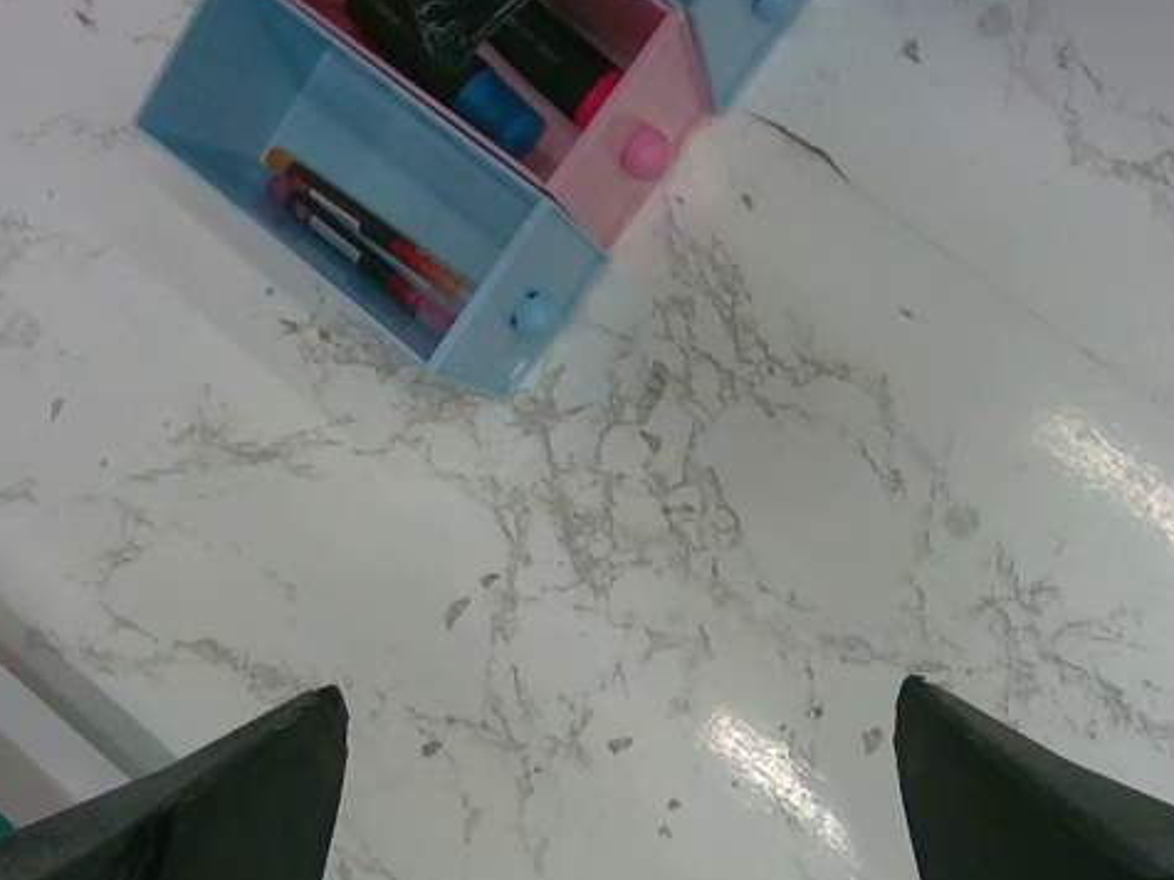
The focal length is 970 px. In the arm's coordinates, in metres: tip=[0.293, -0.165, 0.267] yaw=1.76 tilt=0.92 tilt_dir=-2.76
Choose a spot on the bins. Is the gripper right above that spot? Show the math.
Bins: at (354, 174)
Where the gripper would land: (776, 641)
Offset right in the image ≈ -0.180 m
Offset up in the image ≈ 0.207 m
Image right, in the arm's axes = (cos(yaw), sin(yaw)) = (cos(1.76), sin(1.76)) = (-0.188, 0.982)
Image up, in the arm's axes = (-sin(yaw), cos(yaw)) = (-0.982, -0.188)
Move = offset right × image right + offset up × image up = -0.180 × (-0.188, 0.982) + 0.207 × (-0.982, -0.188) = (-0.169, -0.216) m
Target = tip + move = (0.293, -0.165) + (-0.169, -0.216) = (0.124, -0.381) m
Distance to move = √((-0.169)² + (-0.216)²) = 0.274 m
Lined up (within 0.02 m)? 0.274 ≥ 0.02, so no
